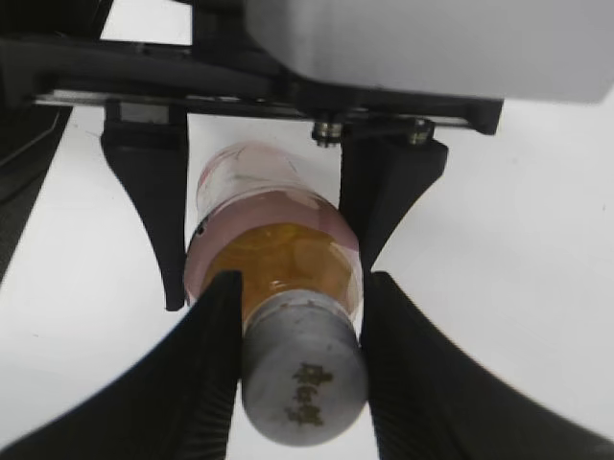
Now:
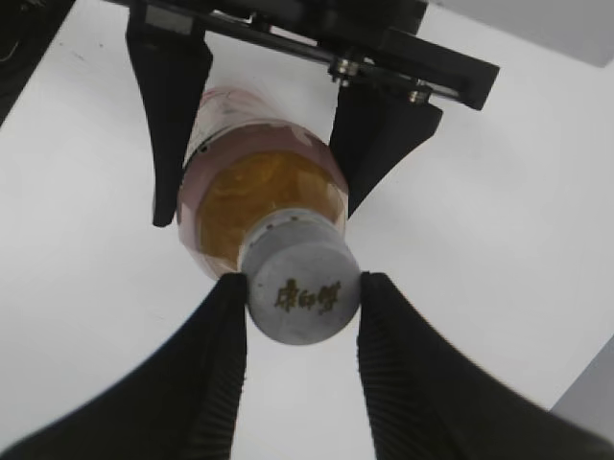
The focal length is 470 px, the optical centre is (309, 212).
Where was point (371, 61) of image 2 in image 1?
[364, 109]
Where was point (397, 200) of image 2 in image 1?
[429, 216]
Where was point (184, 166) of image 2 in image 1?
[186, 249]
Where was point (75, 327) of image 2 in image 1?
hidden
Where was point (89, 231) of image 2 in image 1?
[124, 293]
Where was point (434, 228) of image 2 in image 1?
[473, 239]
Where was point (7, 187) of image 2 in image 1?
[41, 262]
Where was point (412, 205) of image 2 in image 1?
[445, 219]
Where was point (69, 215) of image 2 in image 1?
[103, 280]
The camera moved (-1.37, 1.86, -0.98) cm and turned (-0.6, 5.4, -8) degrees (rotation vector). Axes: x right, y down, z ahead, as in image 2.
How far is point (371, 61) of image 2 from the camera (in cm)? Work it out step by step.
Same point in image 1: (364, 109)
Lens distortion: small
With the camera's turn undone = (364, 109) rotated by (0.6, -5.4, 8) degrees = (334, 110)
Shift in y = 110 − 61 = 49 px
Pixels from centre = 110 − 212 = -102 px
Depth = (focal length × move down − pixels from centre × move ahead) / shift = (470 × 1.86 − (-102) × (-0.98)) / 49 = (874.2 − 99.96) / 49 = 774.24 / 49 = 15.8 cm
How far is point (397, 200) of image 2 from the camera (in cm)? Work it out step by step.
Same point in image 1: (429, 216)
Lens distortion: small
With the camera's turn undone = (429, 216) rotated by (0.6, -5.4, 8) degrees = (382, 224)
Shift in y = 224 − 200 = 24 px
Pixels from centre = 224 − 212 = 12 px
Depth = (focal length × move down − pixels from centre × move ahead) / shift = (470 × 1.86 − 12 × (-0.98)) / 24 = (874.2 − (-11.76)) / 24 = 885.96 / 24 = 36.9 cm
